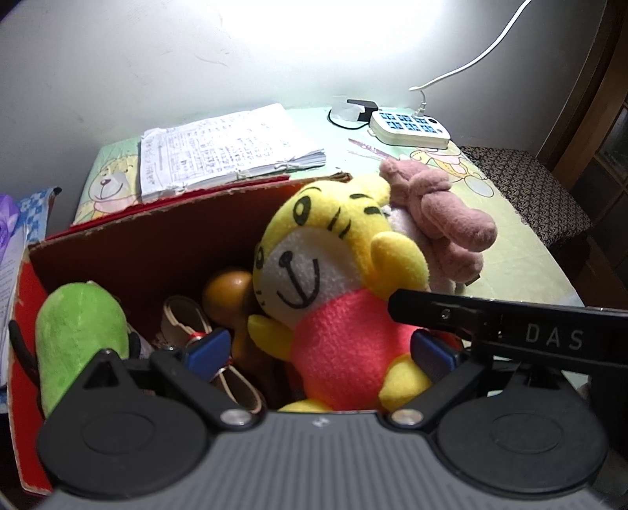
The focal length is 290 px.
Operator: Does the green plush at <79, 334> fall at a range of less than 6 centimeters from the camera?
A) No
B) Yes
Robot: A) No
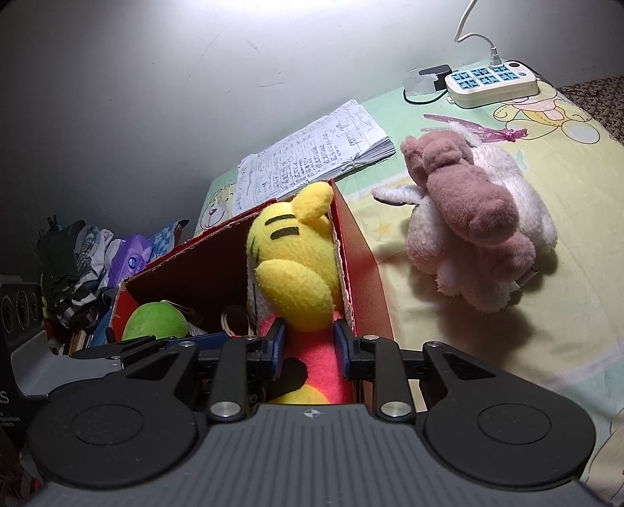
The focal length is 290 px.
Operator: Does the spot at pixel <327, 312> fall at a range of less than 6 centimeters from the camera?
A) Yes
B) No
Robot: B) No
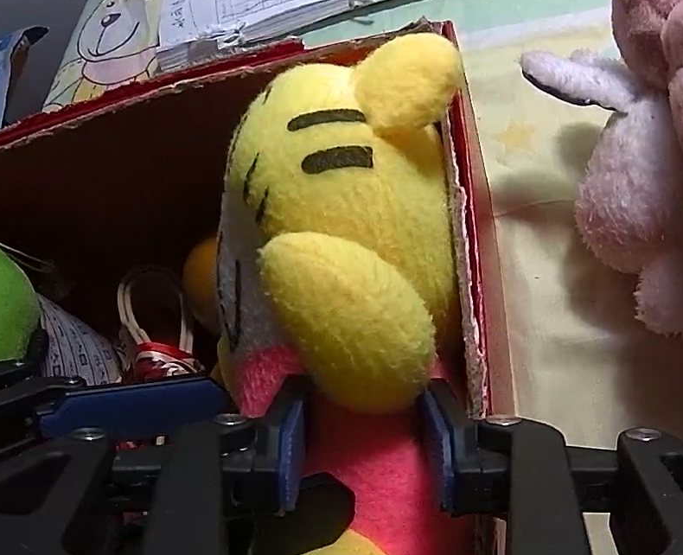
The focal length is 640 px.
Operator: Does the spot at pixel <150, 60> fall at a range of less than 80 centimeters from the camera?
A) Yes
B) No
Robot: A) Yes
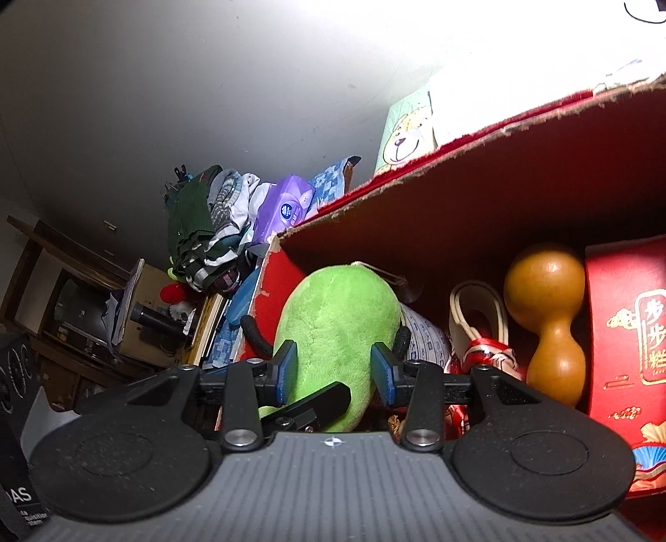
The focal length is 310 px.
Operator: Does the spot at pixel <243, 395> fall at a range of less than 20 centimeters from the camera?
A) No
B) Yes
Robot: B) Yes
